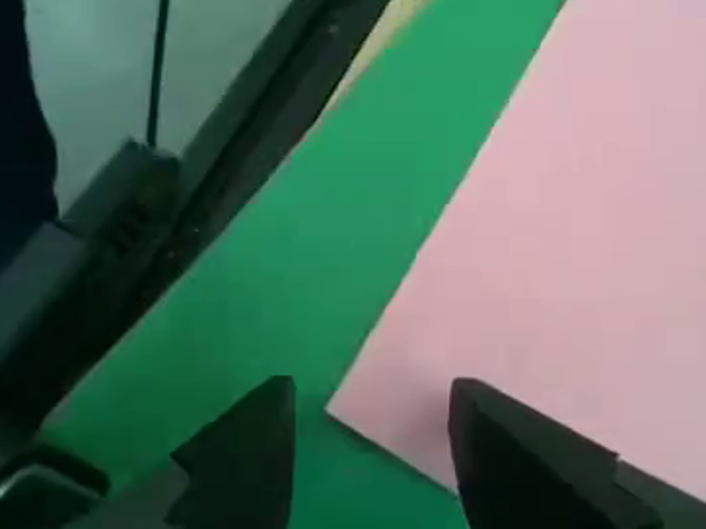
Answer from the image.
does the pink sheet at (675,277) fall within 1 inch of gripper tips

Nope.

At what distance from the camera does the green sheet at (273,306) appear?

~4.7 inches.

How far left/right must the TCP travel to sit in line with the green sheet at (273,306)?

Left: 0.8 inches.

